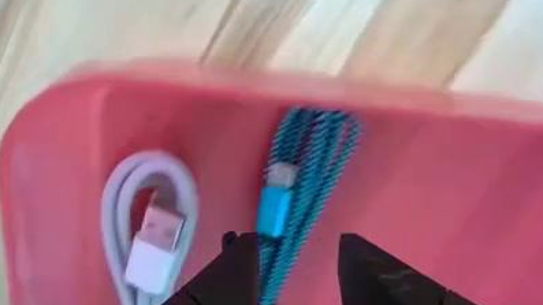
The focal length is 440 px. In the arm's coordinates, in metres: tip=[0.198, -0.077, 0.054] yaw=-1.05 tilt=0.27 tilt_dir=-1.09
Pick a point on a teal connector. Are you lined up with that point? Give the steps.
Teal connector: at (274, 196)
Going straight down, the gripper lands at: (256, 187)
Offset right in the image ≈ 0.005 m
Offset up in the image ≈ -0.003 m
Image right, in the arm's axes = (cos(yaw), sin(yaw)) = (cos(-1.05), sin(-1.05)) = (0.498, -0.867)
Image up, in the arm's axes = (-sin(yaw), cos(yaw)) = (0.867, 0.498)
Move = offset right × image right + offset up × image up = 0.005 × (0.498, -0.867) + (-0.003) × (0.867, 0.498) = (0.000, -0.006) m
New position = tip + move = (0.198, -0.077) + (0.000, -0.006) = (0.198, -0.083) m
Length of the move = √(0.000² + (-0.006)²) = 0.006 m
Lined up (within 0.02 m)? 0.006 < 0.02, so yes
